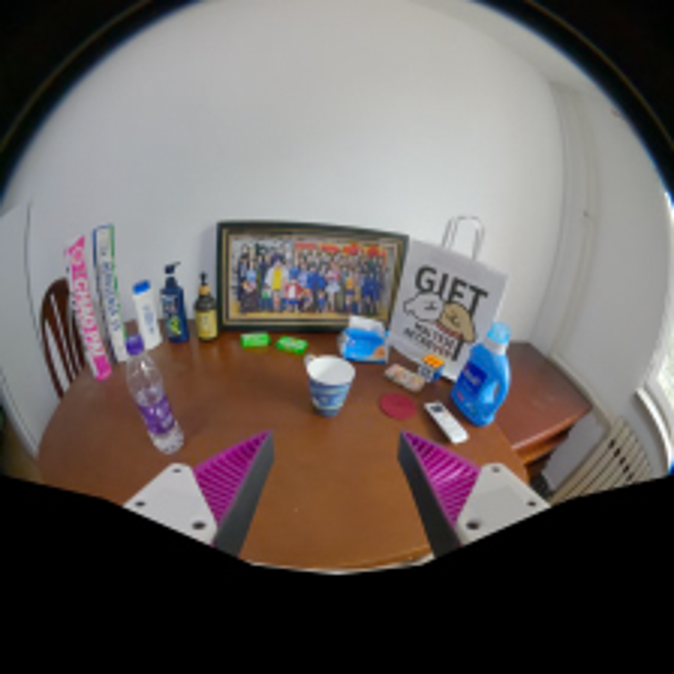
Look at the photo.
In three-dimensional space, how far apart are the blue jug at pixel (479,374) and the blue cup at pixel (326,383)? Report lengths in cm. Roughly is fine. 35
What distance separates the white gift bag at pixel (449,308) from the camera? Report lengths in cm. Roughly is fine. 66
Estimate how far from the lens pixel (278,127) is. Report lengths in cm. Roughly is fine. 59
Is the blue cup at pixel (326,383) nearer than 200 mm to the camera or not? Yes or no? no
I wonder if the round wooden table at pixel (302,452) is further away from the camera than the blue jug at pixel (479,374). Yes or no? no
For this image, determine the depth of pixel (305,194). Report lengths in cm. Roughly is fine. 72
